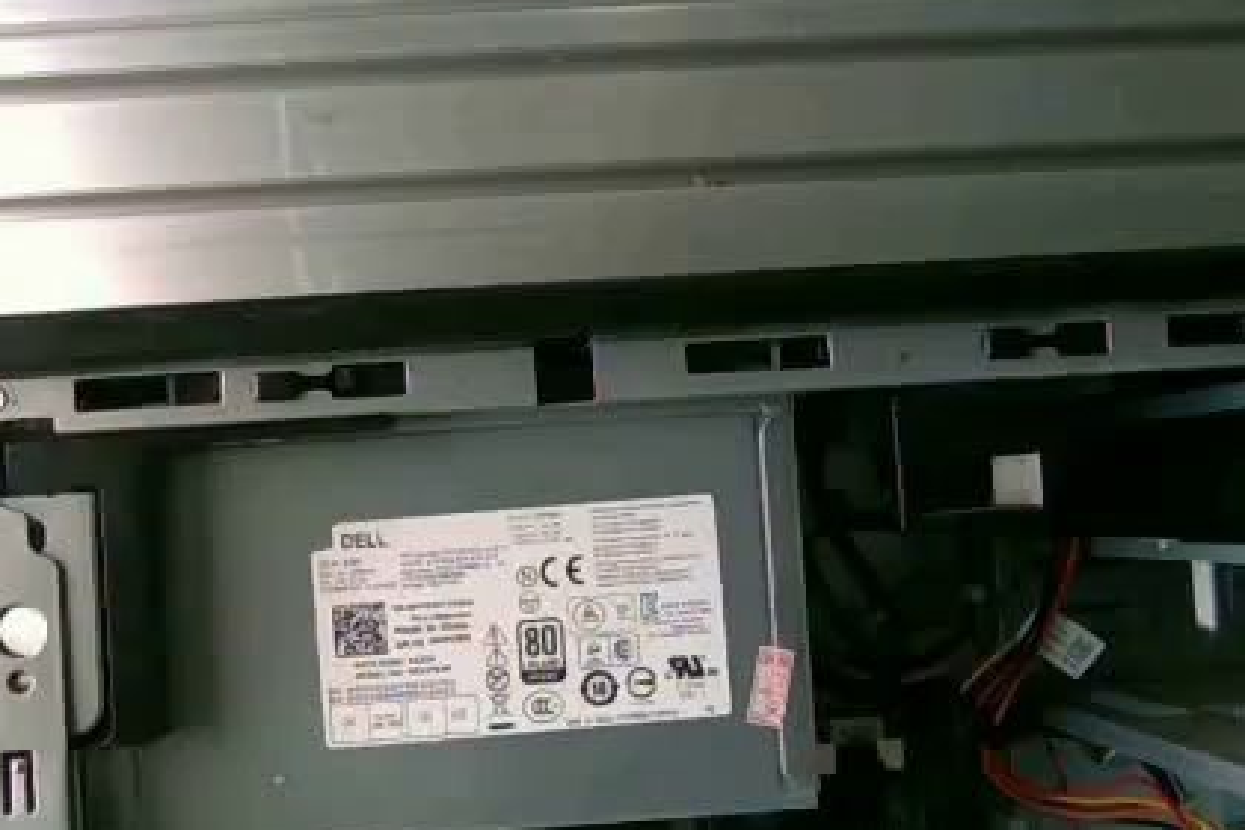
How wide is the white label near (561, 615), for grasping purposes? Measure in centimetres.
4.2
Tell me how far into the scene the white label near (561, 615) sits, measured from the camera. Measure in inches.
8.9
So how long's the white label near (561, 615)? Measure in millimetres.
78
